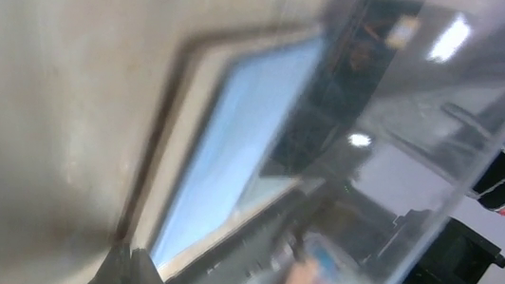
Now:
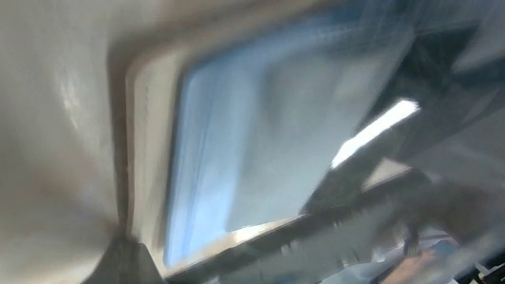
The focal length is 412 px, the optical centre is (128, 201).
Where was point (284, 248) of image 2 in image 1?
[209, 270]
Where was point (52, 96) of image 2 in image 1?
[54, 163]
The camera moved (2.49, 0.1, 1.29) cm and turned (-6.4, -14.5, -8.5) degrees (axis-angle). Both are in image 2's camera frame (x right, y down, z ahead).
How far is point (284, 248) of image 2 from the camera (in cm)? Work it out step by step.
In image 1: (209, 270)
Lens distortion: small
With the camera's turn undone = (209, 270) rotated by (6.4, 14.5, 8.5) degrees = (314, 247)
Parallax in x = 314 − 284 = 30 px
Pixels from centre = 314 − 128 = 186 px
Depth = (focal length × move right − pixels from centre × move ahead) / parallax = (412 × 2.49 − 186 × 1.29) / 30 = (1025.88 − 239.94) / 30 = 785.94 / 30 = 26.2 cm
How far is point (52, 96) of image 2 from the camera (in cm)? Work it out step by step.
In image 1: (54, 163)
Lens distortion: small
With the camera's turn undone = (54, 163) rotated by (6.4, 14.5, 8.5) degrees = (168, 114)
Parallax in x = 168 − 52 = 116 px
Pixels from centre = 168 − 128 = 40 px
Depth = (focal length × move right − pixels from centre × move ahead) / parallax = (412 × 2.49 − 40 × 1.29) / 116 = (1025.88 − 51.6) / 116 = 974.28 / 116 = 8.4 cm
